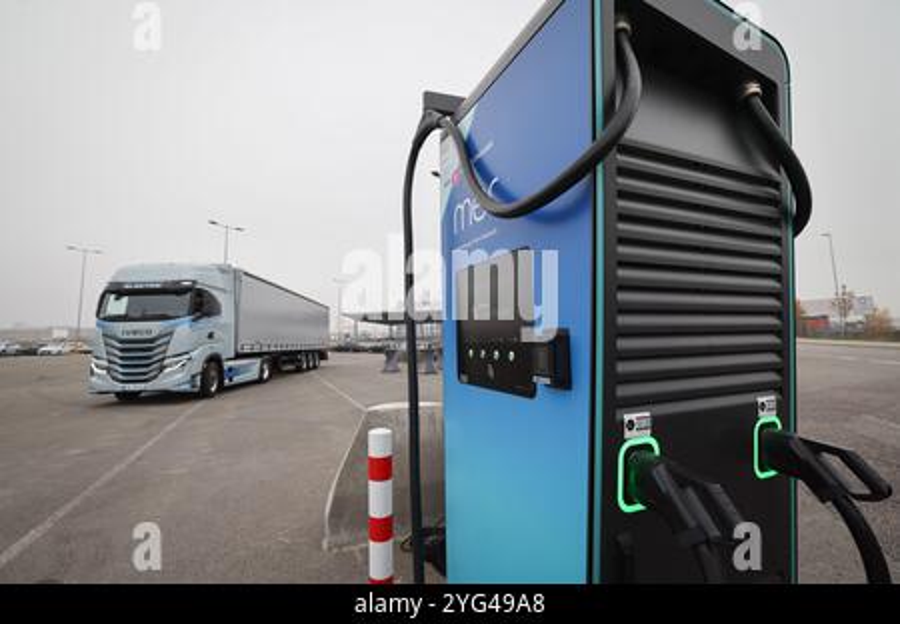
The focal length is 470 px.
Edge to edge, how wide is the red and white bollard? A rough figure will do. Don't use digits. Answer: fourteen centimetres
